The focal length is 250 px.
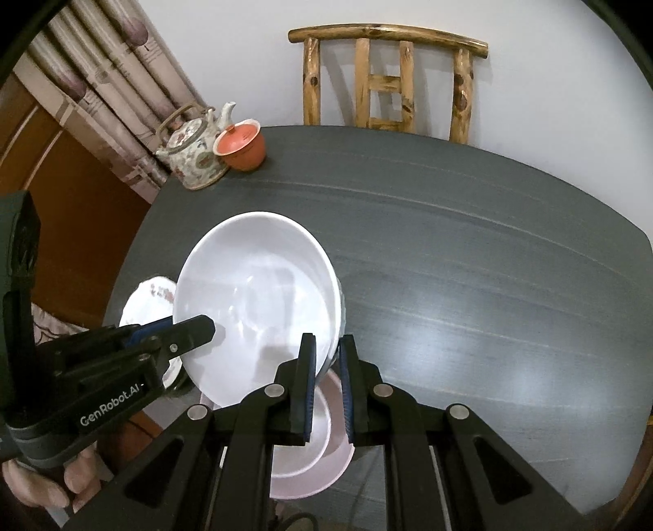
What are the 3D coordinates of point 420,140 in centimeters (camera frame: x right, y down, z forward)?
(16.3, -23.1, 36.1)

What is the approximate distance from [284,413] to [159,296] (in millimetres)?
347

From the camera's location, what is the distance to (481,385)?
0.23 metres

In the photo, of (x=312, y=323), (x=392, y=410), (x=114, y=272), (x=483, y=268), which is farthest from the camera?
(x=114, y=272)

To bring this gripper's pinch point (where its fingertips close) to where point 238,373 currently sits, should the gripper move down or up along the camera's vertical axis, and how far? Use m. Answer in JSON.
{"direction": "down", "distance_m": 0.031}

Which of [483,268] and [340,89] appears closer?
[483,268]

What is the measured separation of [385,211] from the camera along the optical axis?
0.33 metres

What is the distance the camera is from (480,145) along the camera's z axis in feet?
1.56

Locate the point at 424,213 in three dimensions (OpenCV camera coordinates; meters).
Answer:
(0.135, -0.086, 0.315)

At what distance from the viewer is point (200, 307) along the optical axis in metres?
0.16

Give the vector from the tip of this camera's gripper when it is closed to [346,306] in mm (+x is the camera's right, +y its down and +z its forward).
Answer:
(25, -1, 166)

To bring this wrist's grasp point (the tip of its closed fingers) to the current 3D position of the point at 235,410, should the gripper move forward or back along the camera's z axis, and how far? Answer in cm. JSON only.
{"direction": "back", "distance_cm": 5.5}

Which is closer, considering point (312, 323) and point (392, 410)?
point (392, 410)

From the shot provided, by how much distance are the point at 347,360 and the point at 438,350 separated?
0.20 meters

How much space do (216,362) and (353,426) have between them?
0.405 feet

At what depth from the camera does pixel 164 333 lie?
11.7 centimetres

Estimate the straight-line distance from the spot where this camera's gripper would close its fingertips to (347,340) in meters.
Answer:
0.02

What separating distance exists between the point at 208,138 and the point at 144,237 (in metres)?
0.25

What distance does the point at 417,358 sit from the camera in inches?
10.13

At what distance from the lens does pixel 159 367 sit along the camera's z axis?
0.09 meters

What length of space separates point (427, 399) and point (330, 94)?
698 mm

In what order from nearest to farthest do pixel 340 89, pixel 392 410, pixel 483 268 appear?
1. pixel 392 410
2. pixel 483 268
3. pixel 340 89

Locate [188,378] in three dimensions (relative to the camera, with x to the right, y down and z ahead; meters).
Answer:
(-0.196, 0.145, 0.302)

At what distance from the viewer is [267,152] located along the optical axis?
42.1cm

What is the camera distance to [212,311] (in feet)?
0.55

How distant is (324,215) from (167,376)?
312 millimetres

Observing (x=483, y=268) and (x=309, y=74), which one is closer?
(x=483, y=268)
